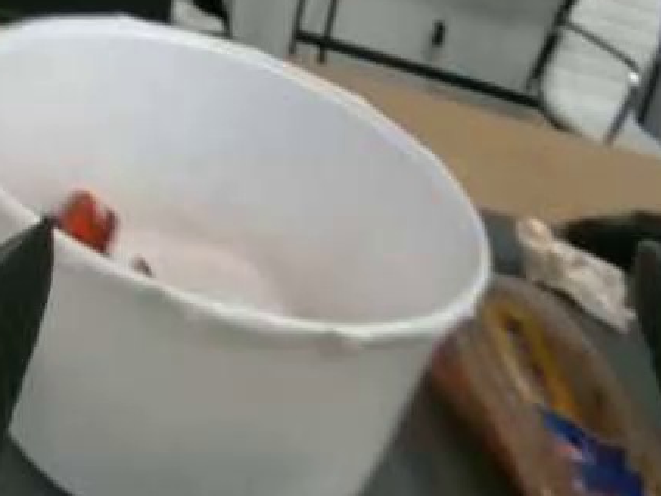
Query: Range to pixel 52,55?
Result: 36.6 centimeters
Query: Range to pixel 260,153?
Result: 43.0 centimeters
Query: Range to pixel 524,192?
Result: 72.8 centimeters
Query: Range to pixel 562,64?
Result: 250.4 centimeters
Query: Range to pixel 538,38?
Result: 341.8 centimeters
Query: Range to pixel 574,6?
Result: 254.9 centimeters
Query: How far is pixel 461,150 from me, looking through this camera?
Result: 76.7 centimeters
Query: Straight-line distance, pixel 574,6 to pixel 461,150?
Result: 197.4 centimeters
